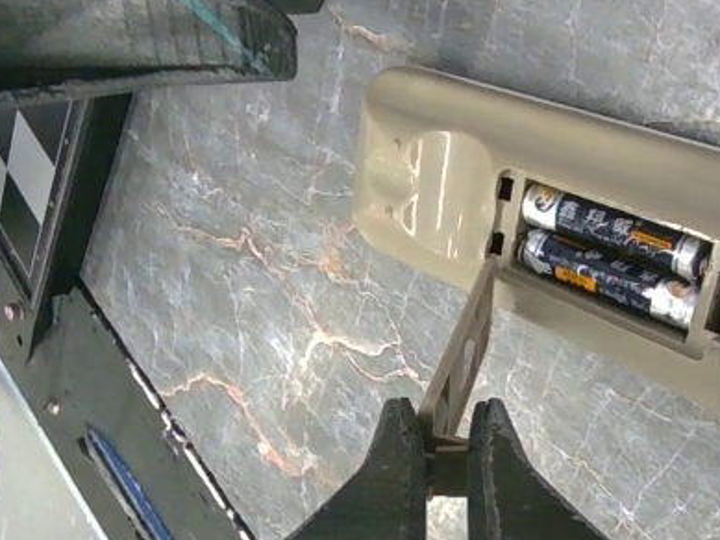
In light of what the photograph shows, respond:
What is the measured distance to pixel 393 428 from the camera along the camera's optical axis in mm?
124

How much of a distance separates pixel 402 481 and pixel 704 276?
0.261ft

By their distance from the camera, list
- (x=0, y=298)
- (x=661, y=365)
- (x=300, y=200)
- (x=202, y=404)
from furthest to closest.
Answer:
(x=0, y=298)
(x=202, y=404)
(x=300, y=200)
(x=661, y=365)

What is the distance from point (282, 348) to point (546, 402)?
4.47 inches

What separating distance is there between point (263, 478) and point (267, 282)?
0.270 feet

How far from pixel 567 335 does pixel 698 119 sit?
0.053 m

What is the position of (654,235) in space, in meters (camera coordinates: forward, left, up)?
(0.152, -0.058, 0.007)

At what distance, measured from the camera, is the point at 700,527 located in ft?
0.581

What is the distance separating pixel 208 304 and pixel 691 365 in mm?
210

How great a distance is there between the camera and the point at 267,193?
0.278m

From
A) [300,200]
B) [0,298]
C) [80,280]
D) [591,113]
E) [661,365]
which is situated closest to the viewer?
[661,365]

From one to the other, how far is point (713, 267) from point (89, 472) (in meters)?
0.370

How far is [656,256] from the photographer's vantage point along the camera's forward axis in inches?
5.99

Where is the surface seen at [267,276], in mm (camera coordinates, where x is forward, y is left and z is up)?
(288, 31, -3)

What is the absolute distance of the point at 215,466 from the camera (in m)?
0.342

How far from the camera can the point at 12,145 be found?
37.4 cm

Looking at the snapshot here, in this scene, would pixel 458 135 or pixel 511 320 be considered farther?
pixel 511 320

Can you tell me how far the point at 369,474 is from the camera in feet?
0.341

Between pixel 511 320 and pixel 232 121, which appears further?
pixel 232 121

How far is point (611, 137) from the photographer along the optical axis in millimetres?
160

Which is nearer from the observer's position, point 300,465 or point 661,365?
point 661,365

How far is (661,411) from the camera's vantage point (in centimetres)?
18.0

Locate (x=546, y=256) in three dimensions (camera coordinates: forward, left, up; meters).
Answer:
(0.171, -0.041, 0.003)
